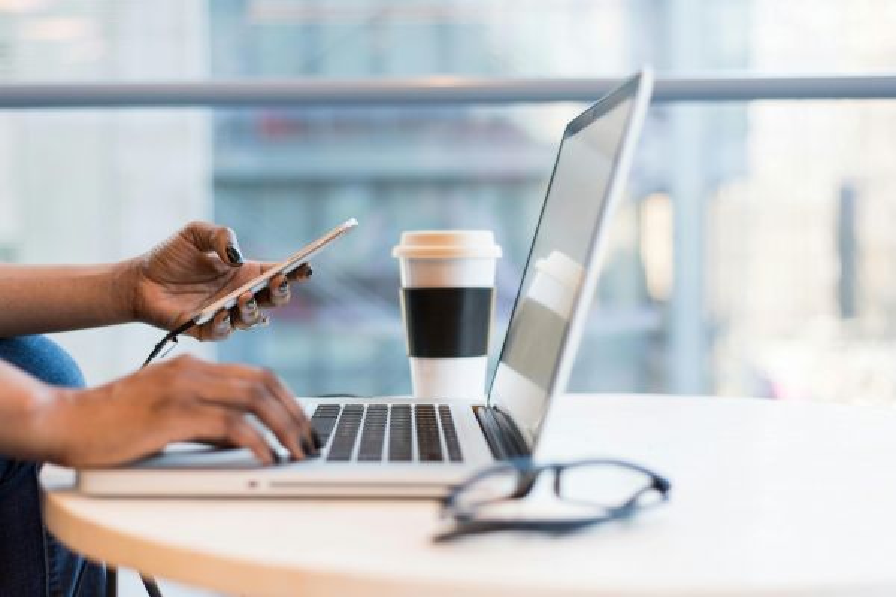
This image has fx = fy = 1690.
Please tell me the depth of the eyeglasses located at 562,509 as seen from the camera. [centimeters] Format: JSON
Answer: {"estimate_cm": 93.6}
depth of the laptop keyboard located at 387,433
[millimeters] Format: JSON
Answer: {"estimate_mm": 1065}
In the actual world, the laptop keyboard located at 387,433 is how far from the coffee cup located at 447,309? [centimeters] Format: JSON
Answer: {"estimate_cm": 30.8}
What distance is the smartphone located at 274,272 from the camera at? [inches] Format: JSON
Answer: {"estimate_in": 46.7}
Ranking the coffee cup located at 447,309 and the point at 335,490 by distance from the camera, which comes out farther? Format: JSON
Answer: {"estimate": "coffee cup located at 447,309"}
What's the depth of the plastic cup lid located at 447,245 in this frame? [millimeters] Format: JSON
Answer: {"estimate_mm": 1352}
